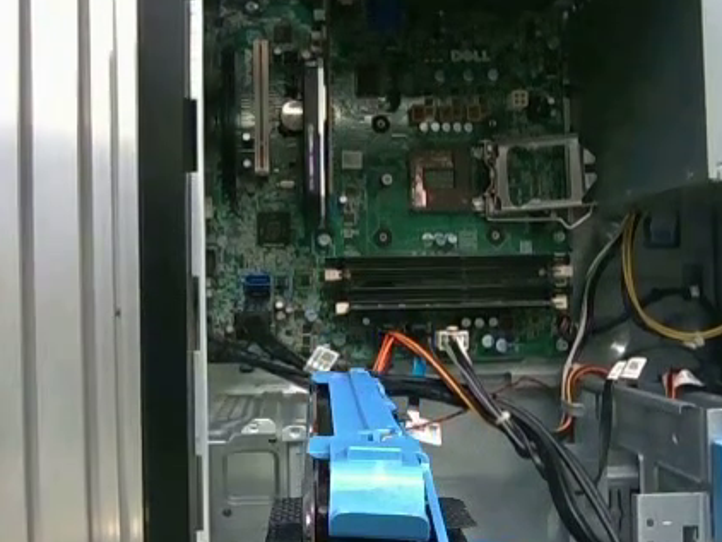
So how far away from us is pixel (635, 310) in this picture? Answer: I'd estimate 0.436 meters.
Distance of pixel (538, 47) from the lens? Answer: Depth: 0.463 meters.
Estimate the camera's range to pixel (380, 262). Answer: I'd say 0.441 meters.
How much distance separates the camera from pixel (416, 399)? Answer: Roughly 0.406 meters.
How far is pixel (467, 79) from pixel (380, 262)? Answer: They're about 0.134 meters apart.
